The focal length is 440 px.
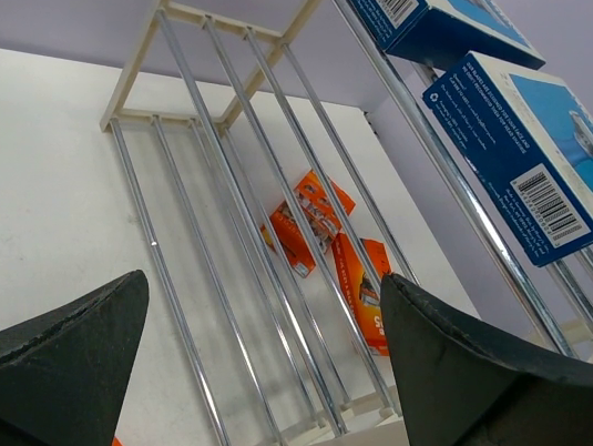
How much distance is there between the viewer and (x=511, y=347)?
0.278 ft

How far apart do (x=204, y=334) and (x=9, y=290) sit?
201mm

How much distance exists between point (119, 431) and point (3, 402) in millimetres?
374

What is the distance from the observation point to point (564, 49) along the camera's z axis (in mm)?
787

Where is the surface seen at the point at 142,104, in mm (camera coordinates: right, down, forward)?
(-222, -170, 622)

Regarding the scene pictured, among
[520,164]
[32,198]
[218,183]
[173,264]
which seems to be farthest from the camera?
[218,183]

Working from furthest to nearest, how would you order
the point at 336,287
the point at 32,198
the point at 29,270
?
1. the point at 32,198
2. the point at 29,270
3. the point at 336,287

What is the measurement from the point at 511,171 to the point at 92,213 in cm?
43.1

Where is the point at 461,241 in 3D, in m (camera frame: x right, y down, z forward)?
(0.351, 0.039, 0.938)

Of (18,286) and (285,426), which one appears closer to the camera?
(18,286)

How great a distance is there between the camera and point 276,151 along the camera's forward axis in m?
0.750

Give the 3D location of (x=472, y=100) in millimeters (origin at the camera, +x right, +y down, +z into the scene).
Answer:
(92, -64, 230)

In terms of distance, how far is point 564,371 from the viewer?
0.227 feet

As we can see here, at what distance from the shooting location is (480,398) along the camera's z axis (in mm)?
77

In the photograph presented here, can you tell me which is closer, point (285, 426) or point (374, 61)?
point (374, 61)

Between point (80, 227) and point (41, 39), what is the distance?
0.273m

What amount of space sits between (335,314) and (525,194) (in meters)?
0.437

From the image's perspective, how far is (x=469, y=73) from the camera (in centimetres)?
23.2

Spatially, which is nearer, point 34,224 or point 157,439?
point 157,439

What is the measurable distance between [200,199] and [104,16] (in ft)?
0.878

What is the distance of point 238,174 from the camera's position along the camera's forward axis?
2.167 ft

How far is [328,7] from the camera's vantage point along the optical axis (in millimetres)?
720

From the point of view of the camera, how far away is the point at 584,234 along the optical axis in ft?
0.683
